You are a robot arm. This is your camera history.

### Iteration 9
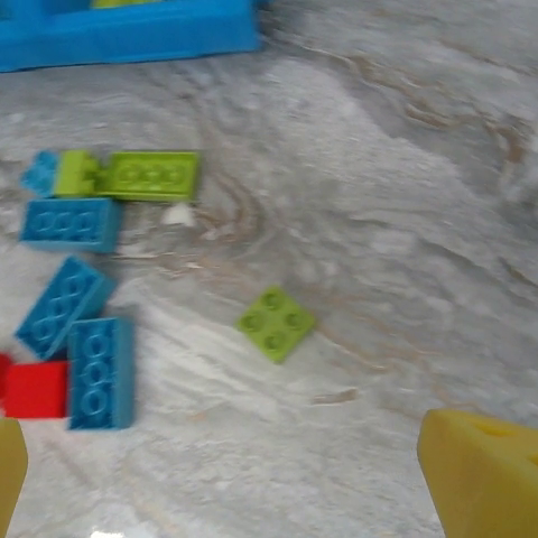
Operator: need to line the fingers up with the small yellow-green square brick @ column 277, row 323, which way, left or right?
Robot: right
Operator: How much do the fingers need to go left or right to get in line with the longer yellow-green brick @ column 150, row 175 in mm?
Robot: left: 45 millimeters

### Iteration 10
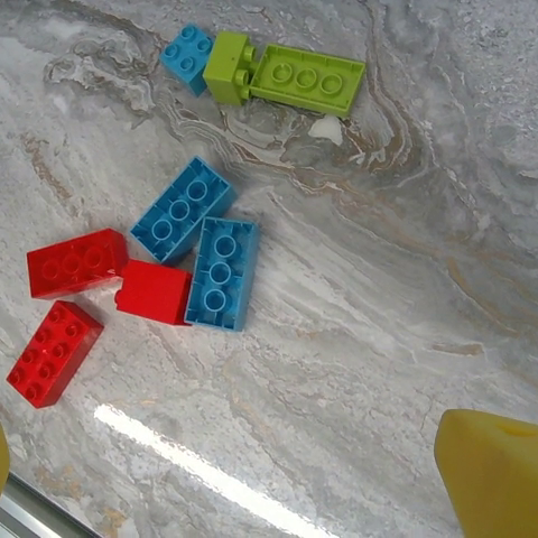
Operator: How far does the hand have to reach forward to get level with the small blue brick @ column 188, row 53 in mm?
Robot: 249 millimeters

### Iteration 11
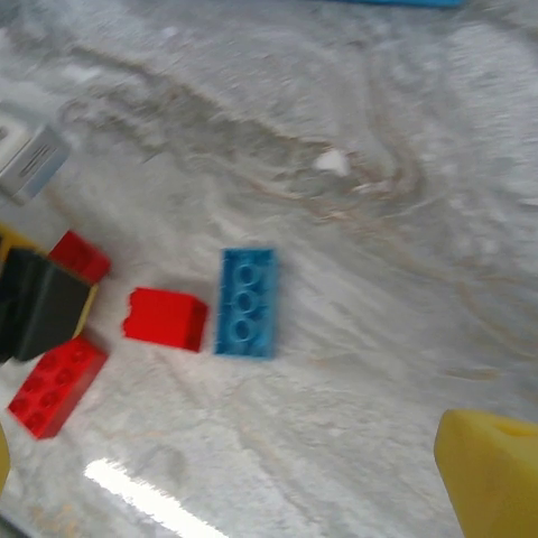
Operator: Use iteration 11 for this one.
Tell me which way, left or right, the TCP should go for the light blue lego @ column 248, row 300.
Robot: right

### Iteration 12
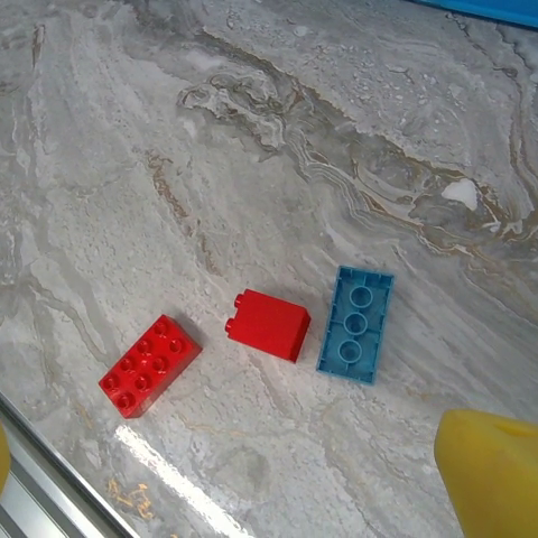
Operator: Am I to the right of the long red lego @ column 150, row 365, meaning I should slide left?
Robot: yes
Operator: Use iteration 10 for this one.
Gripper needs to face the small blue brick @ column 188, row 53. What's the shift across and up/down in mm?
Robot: left: 18 millimeters, up: 78 millimeters
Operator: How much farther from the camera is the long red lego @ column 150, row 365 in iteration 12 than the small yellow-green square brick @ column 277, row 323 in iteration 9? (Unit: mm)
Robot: 43 millimeters
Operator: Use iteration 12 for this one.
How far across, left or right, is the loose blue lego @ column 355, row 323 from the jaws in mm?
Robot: right: 79 millimeters
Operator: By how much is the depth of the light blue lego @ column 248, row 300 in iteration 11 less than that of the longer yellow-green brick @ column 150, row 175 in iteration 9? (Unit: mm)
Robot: 43 millimeters
